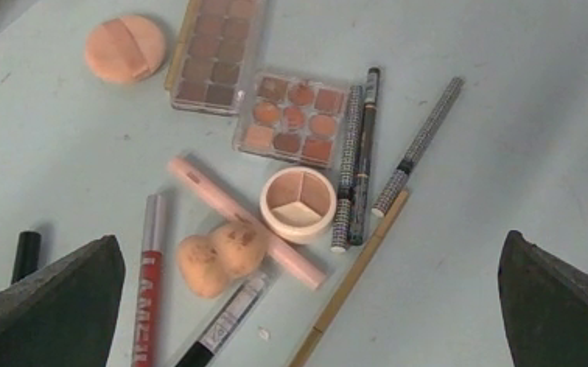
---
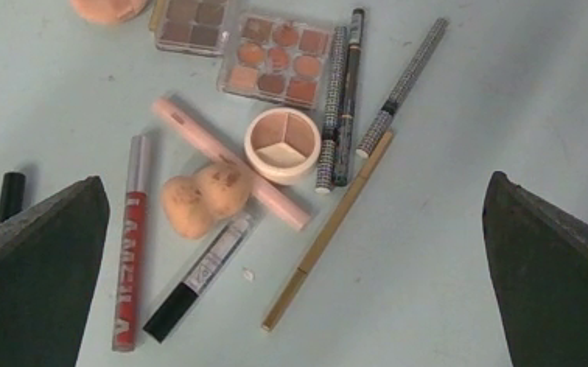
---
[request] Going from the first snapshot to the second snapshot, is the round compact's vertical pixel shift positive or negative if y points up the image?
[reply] Positive.
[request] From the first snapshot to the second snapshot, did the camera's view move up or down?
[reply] Down.
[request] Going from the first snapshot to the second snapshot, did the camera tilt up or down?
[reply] Down.
